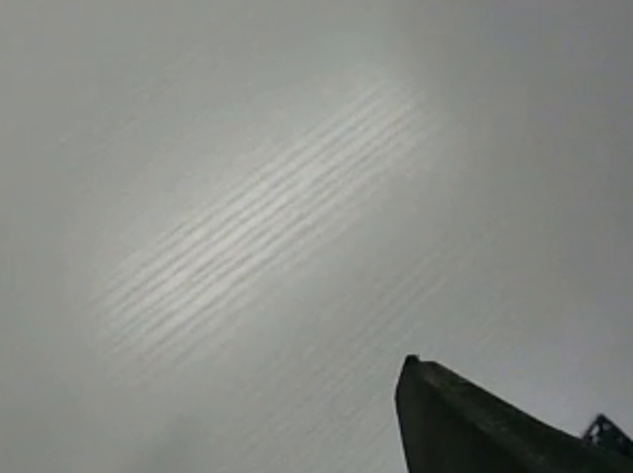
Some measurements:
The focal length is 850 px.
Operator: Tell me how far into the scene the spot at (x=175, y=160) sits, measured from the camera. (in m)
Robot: 0.344 meters
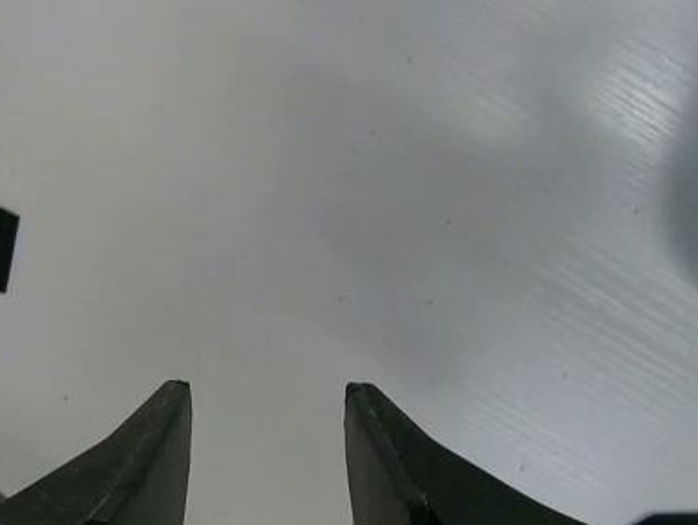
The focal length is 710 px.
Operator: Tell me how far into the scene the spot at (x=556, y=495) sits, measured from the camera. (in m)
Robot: 0.327 meters
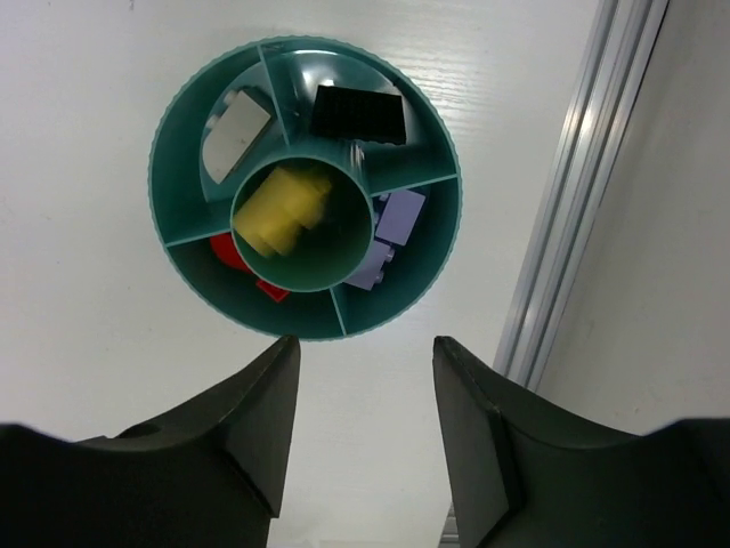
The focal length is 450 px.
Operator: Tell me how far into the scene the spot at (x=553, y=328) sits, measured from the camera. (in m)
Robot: 0.409 meters
